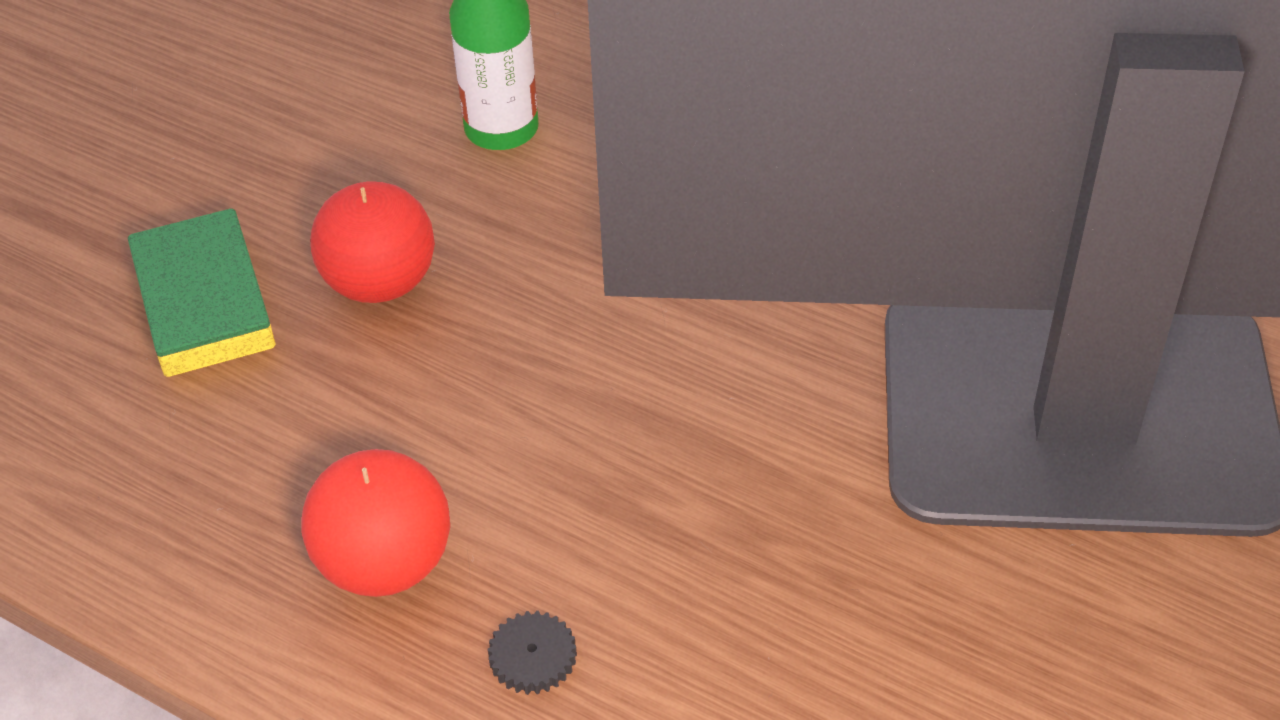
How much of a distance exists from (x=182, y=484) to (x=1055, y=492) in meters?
0.487

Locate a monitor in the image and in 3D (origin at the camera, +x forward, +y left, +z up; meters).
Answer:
(982, 206), at (0.933, -0.174, 0.078)

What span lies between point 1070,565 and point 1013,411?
0.101 metres

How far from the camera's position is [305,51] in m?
1.284

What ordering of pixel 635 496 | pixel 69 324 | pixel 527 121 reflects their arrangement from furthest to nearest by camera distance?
pixel 527 121, pixel 69 324, pixel 635 496

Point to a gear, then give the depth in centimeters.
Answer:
(532, 652), 95.0 centimeters

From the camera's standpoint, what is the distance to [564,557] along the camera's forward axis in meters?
0.998

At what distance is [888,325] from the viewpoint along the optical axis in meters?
1.090

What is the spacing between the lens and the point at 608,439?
1.051m

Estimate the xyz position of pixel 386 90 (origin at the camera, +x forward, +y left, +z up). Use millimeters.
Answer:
(1255, 173, 184)

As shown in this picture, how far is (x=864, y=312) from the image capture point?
1110 mm

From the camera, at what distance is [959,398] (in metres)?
1.052

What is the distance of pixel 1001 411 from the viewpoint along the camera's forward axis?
1045 mm

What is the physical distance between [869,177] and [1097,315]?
142mm

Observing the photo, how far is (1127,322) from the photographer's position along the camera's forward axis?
3.123ft

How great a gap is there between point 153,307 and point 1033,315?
0.524 meters

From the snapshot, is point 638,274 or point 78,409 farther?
point 78,409

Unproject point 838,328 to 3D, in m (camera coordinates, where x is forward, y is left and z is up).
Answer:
(1.102, -0.119, 0.019)

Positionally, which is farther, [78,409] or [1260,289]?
[78,409]
